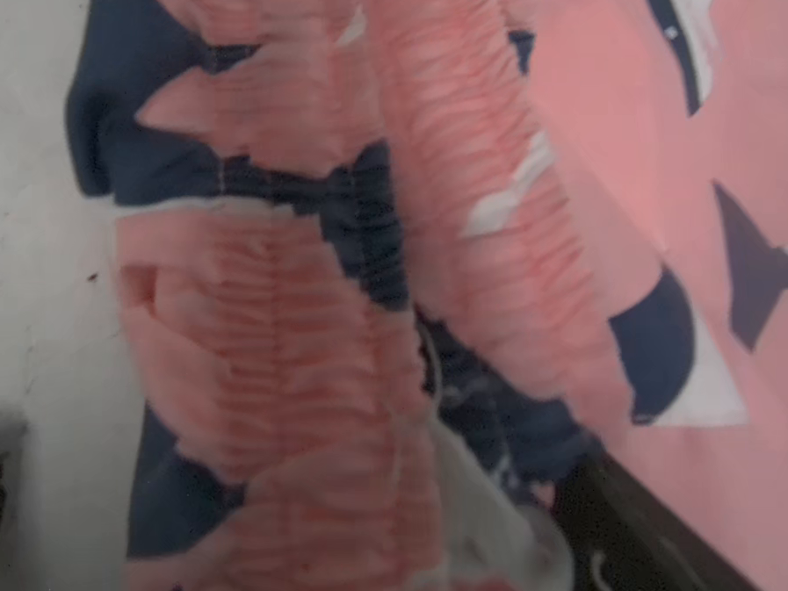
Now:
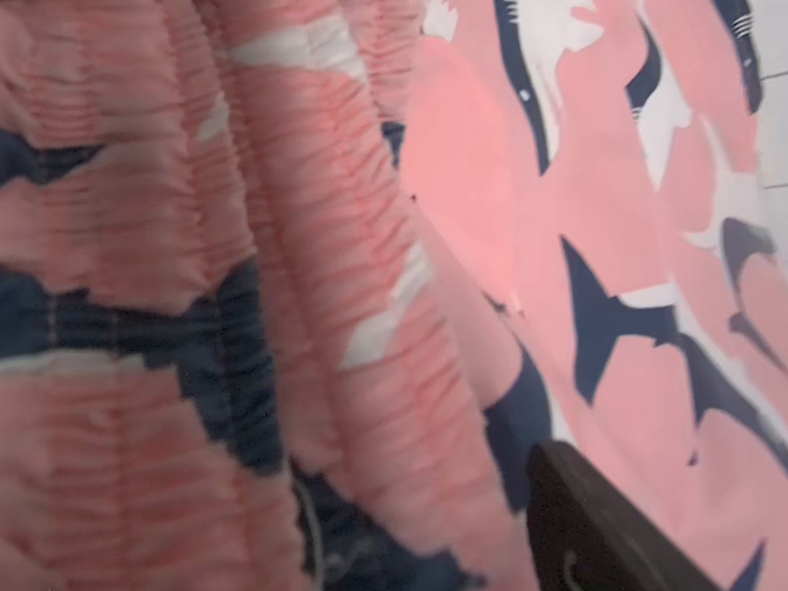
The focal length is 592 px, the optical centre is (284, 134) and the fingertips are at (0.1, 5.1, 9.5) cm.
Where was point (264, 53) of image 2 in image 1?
out of view
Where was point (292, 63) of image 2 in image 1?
out of view
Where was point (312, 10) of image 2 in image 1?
out of view
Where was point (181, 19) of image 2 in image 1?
out of view
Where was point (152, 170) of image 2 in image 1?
[301, 66]
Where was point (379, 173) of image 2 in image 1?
[503, 72]
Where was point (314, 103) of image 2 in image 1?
[444, 13]
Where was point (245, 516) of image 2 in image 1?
[375, 340]
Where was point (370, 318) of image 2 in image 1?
[491, 195]
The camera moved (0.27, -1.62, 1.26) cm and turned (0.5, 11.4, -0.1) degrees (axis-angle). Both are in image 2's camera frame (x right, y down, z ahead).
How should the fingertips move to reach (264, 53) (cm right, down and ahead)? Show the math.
Match in image 1: out of view, so can't triangulate
Estimated depth ≈ 9.1 cm
Right of the camera = (x − centre x) × depth / focal length = (264 − 284) × 9.1 / 592 = -0.3 cm
Down from the camera = (y − centre y) × depth / focal length = (53 − 134) × 9.1 / 592 = -1.2 cm
Offset = (right, down, depth) − fingertips = (-0.3, -1.2, 9.1) − (0.1, 5.1, 9.5) = (-0.4, -6.3, -0.4) cm
Would the fingertips close on that exact spot? no
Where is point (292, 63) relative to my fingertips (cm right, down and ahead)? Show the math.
Match in image 1: out of view, so can't triangulate
Estimated depth ≈ 9.0 cm
Right of the camera = (x − centre x) × depth / focal length = (292 − 284) × 9.0 / 592 = 0.1 cm
Down from the camera = (y − centre y) × depth / focal length = (63 − 134) × 9.0 / 592 = -1.1 cm
Offset = (right, down, depth) − fingertips = (0.1, -1.1, 9.0) − (0.1, 5.1, 9.5) = (0.0, -6.2, -0.5) cm
Would the fingertips close on that exact spot? no
